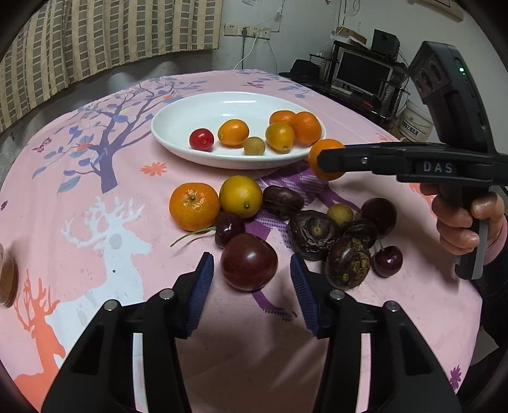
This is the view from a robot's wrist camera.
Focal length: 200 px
Centring the white plate seen at (x=173, y=124) horizontally in the photo means moving it to the right.
the depth move for the dark plum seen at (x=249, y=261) to reach the white plate seen at (x=173, y=124), relative to the camera, is farther
In this shot, the vertical image direction of the white plate seen at (x=173, y=124) with respect to the dark plum is up.
